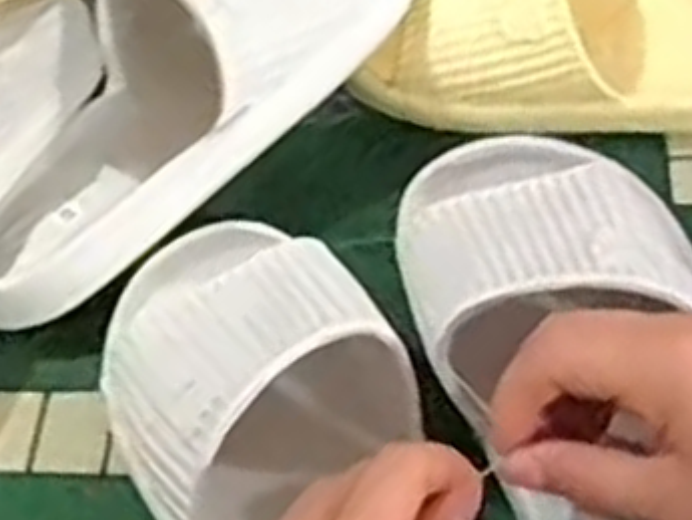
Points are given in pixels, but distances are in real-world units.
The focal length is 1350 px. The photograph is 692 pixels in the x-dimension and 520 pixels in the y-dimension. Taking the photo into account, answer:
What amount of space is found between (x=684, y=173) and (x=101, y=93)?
27.4 cm

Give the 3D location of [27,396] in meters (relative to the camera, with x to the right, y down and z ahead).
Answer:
(-0.130, 0.056, 0.548)

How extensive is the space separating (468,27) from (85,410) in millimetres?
243

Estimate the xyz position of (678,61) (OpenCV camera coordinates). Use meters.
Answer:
(0.157, -0.093, 0.642)

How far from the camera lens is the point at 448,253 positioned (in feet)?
1.66

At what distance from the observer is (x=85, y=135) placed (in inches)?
24.45

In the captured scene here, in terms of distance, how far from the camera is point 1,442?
0.54 m

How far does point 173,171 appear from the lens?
580mm

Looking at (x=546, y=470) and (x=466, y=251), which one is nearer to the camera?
(x=546, y=470)

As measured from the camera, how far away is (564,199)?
51.9 cm

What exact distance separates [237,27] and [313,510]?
9.85 inches

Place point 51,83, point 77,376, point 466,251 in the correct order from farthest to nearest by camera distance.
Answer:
point 51,83, point 77,376, point 466,251

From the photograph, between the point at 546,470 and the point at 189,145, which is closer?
the point at 546,470

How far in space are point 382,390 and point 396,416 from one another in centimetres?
1.6

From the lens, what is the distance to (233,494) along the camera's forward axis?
0.49 metres

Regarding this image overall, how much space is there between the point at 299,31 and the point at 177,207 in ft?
0.31

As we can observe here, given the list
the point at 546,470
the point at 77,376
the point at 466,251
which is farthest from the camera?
the point at 77,376

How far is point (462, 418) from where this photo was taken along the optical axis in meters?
0.49

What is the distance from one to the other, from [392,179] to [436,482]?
0.23m

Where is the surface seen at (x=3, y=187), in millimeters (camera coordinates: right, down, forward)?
(-152, -32, 599)

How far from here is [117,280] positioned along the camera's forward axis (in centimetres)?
57.1

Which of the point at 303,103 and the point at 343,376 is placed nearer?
the point at 343,376

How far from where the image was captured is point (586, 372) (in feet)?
1.37
